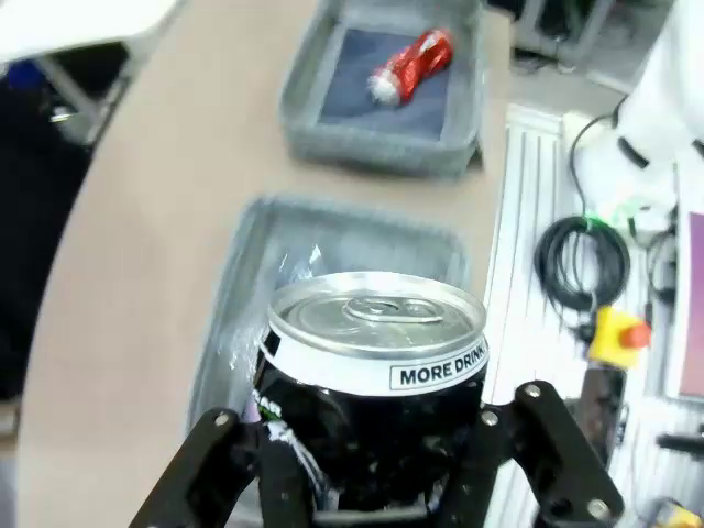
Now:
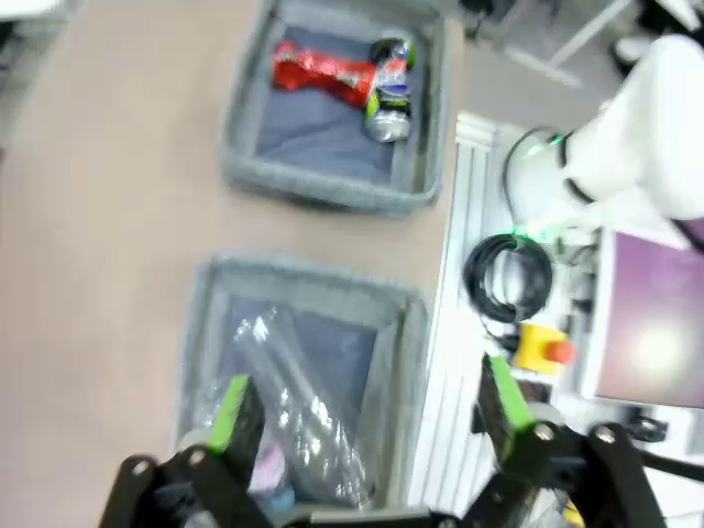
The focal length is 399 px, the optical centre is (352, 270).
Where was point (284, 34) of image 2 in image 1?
[344, 35]
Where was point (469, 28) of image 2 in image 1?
[546, 52]
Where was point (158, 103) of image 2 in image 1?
[233, 97]
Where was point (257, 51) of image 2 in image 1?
[316, 47]
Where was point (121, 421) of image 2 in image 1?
[171, 365]
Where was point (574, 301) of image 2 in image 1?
[655, 291]
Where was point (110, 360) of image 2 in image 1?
[170, 307]
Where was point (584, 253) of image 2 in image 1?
[662, 239]
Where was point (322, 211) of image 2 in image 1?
[376, 178]
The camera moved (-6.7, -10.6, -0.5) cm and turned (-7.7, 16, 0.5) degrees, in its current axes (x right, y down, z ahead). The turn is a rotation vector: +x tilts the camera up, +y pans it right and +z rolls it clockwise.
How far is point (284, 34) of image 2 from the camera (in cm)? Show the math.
Same point in image 1: (344, 35)
Lens distortion: too large to triangulate
Depth by eye ≈ 45.0 cm
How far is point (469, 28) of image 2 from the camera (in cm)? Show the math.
Same point in image 1: (546, 52)
Lens distortion: too large to triangulate
Depth by eye ≈ 149.8 cm
